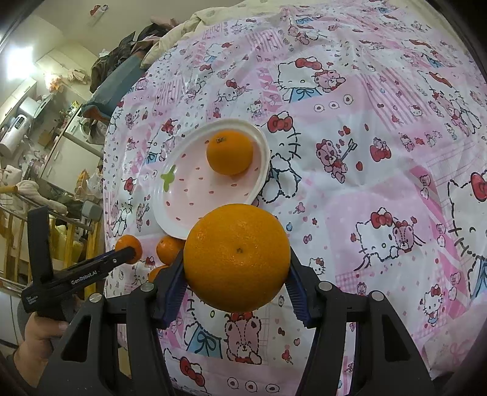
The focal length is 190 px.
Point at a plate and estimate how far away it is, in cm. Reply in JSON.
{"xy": [197, 190], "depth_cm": 28.7}
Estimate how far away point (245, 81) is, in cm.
32.3
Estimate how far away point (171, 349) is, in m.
0.186
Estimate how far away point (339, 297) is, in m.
0.064
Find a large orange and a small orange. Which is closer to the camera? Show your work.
Large orange: pixel (237, 250), depth ≈ 8.8 cm
Small orange: pixel (229, 150), depth ≈ 22.5 cm
Comparison: 8.8 < 22.5
Closer to the camera: large orange
